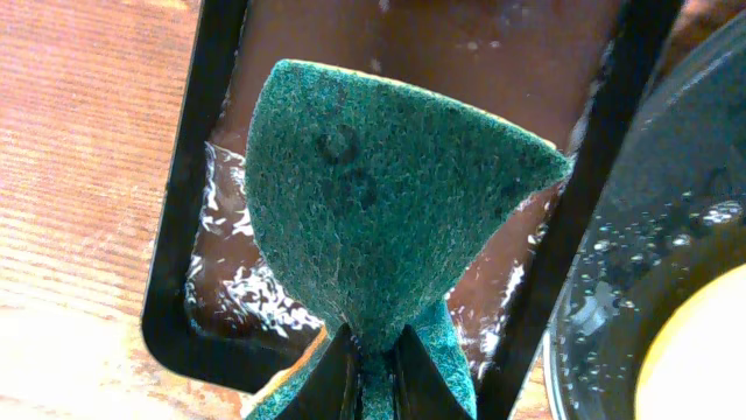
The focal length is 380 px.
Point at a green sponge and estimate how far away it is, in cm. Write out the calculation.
Pixel: (385, 200)
Edges: (271, 71), (467, 265)
Span in the image = √((467 − 271)² + (265 − 71)²) = 276 px
True span ≈ 6.2 cm
Distance = focal length × true span / span in the image = 380 × 6.2 / 276 = 8.5 cm
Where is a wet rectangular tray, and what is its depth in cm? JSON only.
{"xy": [185, 186], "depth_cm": 18.3}
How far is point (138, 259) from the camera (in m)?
0.216
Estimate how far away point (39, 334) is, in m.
0.226
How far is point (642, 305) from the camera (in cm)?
20.7
